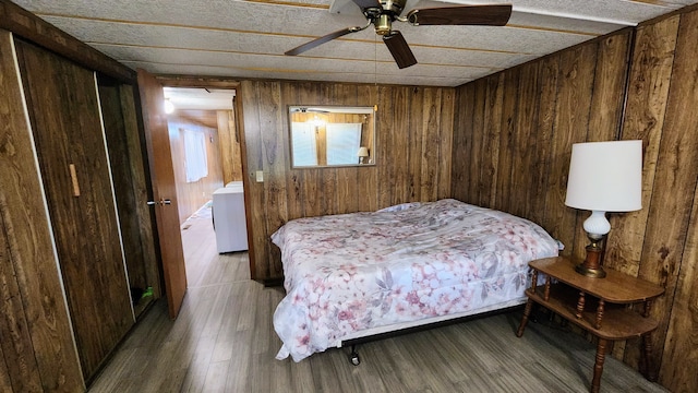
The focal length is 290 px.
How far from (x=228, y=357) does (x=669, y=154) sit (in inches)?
119

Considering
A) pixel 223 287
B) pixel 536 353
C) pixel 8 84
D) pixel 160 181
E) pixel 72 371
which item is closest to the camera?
pixel 8 84

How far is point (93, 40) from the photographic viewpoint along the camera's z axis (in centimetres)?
181

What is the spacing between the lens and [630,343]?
6.05 feet

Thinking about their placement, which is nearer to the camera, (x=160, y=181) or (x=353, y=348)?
(x=353, y=348)

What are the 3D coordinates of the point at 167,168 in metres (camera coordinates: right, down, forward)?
(-1.63, -0.25, 2.57)

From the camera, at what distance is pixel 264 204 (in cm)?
307

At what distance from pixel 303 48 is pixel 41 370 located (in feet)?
6.95

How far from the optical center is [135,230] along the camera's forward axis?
2.67 metres

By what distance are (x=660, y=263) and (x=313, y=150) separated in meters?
2.89

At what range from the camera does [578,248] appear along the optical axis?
2148 mm

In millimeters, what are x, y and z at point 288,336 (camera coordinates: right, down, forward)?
(-367, 849, 1728)

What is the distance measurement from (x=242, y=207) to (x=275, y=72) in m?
2.03

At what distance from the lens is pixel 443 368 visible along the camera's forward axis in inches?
73.6

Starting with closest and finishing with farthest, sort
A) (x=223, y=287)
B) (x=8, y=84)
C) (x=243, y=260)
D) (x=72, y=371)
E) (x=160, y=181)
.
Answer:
(x=8, y=84)
(x=72, y=371)
(x=160, y=181)
(x=223, y=287)
(x=243, y=260)

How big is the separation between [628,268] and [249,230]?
3.15 m

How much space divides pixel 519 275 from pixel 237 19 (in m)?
2.48

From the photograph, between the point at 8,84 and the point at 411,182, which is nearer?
the point at 8,84

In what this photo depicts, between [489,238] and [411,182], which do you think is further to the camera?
[411,182]

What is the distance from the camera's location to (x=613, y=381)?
1.73 meters

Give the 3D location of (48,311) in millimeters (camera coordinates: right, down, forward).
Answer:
(-1570, 601, 1490)

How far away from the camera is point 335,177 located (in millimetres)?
3252

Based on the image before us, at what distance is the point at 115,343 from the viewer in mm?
2082
